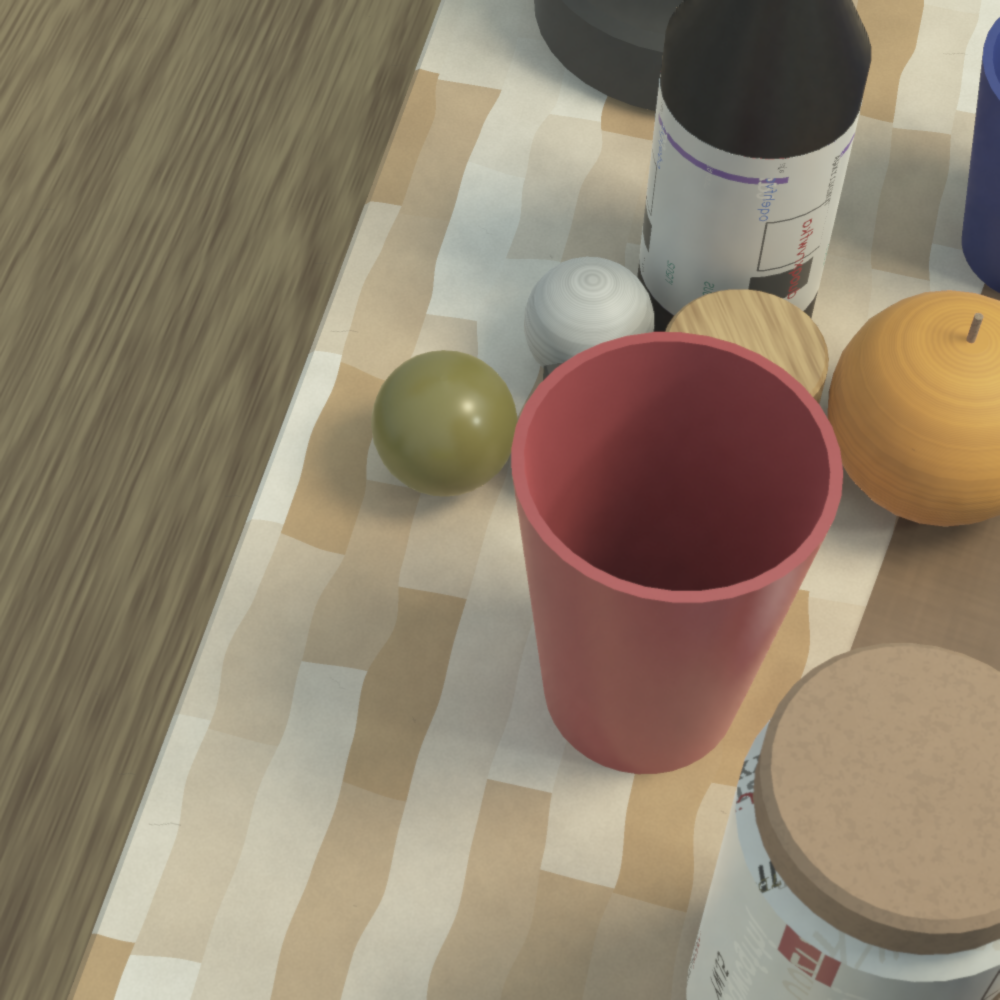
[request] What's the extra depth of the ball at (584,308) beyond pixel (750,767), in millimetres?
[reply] 169
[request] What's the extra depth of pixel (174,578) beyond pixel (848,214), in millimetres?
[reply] 755
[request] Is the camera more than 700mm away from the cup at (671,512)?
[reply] No.
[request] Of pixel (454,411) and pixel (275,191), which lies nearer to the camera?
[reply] pixel (454,411)
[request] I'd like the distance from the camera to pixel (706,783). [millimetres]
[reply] 541
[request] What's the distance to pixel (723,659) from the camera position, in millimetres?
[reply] 479
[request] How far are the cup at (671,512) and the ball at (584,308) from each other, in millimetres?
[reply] 81
